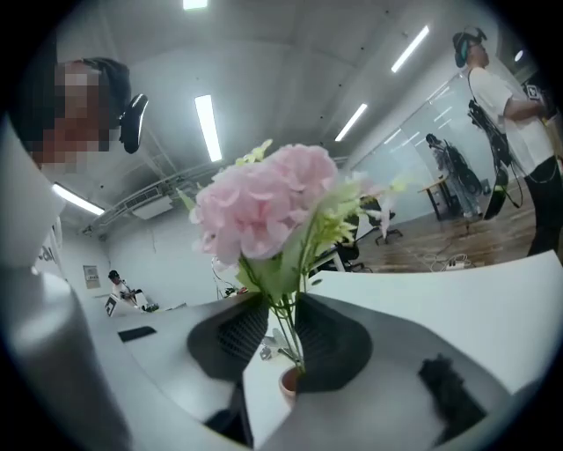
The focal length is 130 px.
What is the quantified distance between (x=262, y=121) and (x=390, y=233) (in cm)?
401.1

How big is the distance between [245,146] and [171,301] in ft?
13.85

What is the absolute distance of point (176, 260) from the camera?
252.0 centimetres

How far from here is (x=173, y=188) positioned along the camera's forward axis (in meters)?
2.33

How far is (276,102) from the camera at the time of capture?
225.3cm

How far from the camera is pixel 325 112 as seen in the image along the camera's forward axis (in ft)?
9.59

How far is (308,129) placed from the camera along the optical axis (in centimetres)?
344.4

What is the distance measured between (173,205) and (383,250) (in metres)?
4.72

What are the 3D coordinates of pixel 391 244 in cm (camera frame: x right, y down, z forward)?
(224.7, 37.8, 227.9)

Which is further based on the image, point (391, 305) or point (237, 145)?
point (237, 145)

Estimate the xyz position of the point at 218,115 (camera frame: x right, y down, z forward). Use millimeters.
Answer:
(-1247, -2142, 1994)

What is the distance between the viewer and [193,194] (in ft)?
8.32

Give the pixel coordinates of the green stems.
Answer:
[288, 326]

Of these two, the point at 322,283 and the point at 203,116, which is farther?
the point at 203,116

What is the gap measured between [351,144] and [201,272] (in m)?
5.80

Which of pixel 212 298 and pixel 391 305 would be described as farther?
pixel 212 298

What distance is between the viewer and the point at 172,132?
66.94 inches

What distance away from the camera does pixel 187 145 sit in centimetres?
214.4

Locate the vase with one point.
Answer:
(290, 383)
